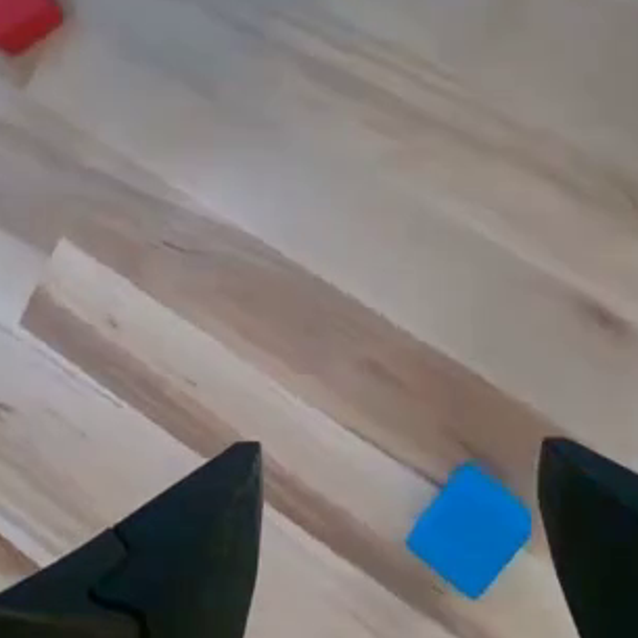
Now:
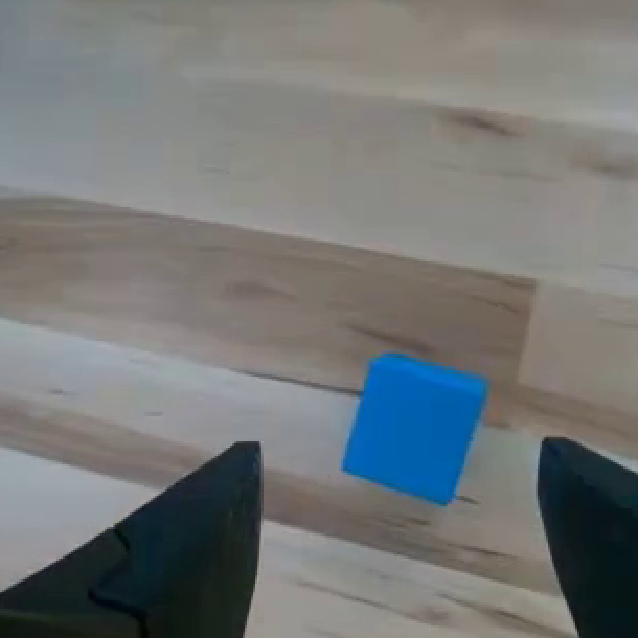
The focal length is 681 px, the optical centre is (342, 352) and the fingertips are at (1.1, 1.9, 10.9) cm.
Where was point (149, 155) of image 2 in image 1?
[333, 232]
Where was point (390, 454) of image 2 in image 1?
[446, 546]
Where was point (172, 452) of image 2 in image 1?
[269, 467]
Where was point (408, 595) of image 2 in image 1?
out of view
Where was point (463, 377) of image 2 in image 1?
[522, 509]
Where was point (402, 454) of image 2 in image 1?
[455, 550]
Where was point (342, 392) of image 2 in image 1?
[425, 478]
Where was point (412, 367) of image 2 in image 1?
[487, 484]
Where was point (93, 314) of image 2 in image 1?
[240, 333]
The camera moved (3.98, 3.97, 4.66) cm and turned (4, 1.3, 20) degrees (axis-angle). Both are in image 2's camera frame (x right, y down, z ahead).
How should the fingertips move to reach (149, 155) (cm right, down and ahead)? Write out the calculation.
Match in image 1: (333, 232)
Lens distortion: small
Corrected for the turn = (333, 232) rotated by (-4, -1.3, -20) degrees = (286, 292)
Disparity in x = 286 − 149 = 137 px
Pixels from centre = 286 − 342 = -56 px
Depth = (focal length × move right − pixels from centre × move ahead) ÷ disparity = (681 × 3.98 − (-56) × 4.66) ÷ 137 = (2710.38 − (-260.96)) ÷ 137 = 2971.34 ÷ 137 = 21.7 cm
Right of the camera = (x − centre x) × depth ÷ focal length = (149 − 342) × 21.7 ÷ 681 = -6.1 cm
Down from the camera = (y − centre y) × depth ÷ focal length = (155 − 352) × 21.7 ÷ 681 = -6.3 cm
From the fingertips = (right, down, depth) − fingertips = (-6.1, -6.3, 21.7) − (1.1, 1.9, 10.9) = (-7.2, -8.2, 10.8) cm
Is that point where the fingertips would close? no
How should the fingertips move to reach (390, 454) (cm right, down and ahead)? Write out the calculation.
Match in image 1: (446, 546)
Lens distortion: small
Corrected for the turn = (446, 546) rotated by (-4, -1.3, -20) degrees = (502, 551)
Disparity in x = 502 − 390 = 112 px
Pixels from centre = 502 − 342 = 160 px
Depth = (focal length × move right − pixels from centre × move ahead) ÷ disparity = (681 × 3.98 − 160 × 4.66) ÷ 112 = (2710.38 − 745.6) ÷ 112 = 1964.78 ÷ 112 = 17.5 cm
Right of the camera = (x − centre x) × depth ÷ focal length = (390 − 342) × 17.5 ÷ 681 = 1.2 cm
Down from the camera = (y − centre y) × depth ÷ focal length = (454 − 352) × 17.5 ÷ 681 = 2.6 cm
From the fingertips = (right, down, depth) − fingertips = (1.2, 2.6, 17.5) − (1.1, 1.9, 10.9) = (0.1, 0.7, 6.6) cm
Is that point where the fingertips would close? no
